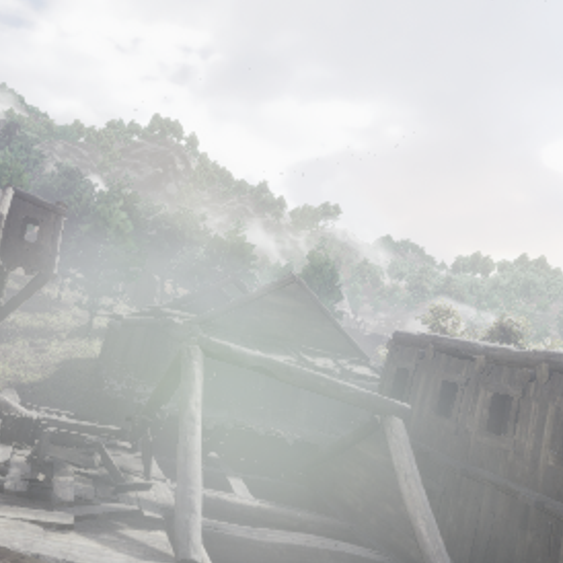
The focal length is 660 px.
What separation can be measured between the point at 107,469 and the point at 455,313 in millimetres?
24754

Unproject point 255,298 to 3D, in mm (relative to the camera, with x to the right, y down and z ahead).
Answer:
(-1292, 762, 29197)

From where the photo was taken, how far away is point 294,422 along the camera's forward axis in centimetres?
2724

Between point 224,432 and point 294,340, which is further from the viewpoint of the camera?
point 294,340

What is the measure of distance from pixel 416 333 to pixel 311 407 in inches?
434

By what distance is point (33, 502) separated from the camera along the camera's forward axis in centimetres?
1103

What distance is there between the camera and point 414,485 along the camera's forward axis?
13.6 metres

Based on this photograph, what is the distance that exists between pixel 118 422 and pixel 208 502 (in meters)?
13.5

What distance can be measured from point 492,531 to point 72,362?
88.9 feet

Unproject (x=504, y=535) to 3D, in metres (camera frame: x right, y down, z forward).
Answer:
(4.61, 5.35, 14.85)

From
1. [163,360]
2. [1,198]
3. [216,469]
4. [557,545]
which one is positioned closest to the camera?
[557,545]

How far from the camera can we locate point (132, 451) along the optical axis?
46.5 feet

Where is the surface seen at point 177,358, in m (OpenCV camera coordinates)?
(-2.38, 1.71, 14.58)

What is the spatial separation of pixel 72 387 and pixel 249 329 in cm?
1033

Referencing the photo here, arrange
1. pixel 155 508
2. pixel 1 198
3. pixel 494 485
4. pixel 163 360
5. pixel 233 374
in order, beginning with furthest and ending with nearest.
pixel 163 360
pixel 233 374
pixel 1 198
pixel 494 485
pixel 155 508

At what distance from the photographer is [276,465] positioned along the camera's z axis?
63.1 ft

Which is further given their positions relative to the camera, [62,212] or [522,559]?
[62,212]

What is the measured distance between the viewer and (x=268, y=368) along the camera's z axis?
578 inches

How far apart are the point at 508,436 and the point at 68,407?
21119mm

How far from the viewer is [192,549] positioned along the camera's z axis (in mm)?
10128

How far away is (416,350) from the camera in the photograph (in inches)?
778

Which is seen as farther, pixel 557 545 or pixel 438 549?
pixel 557 545

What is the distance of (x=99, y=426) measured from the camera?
58.6 ft
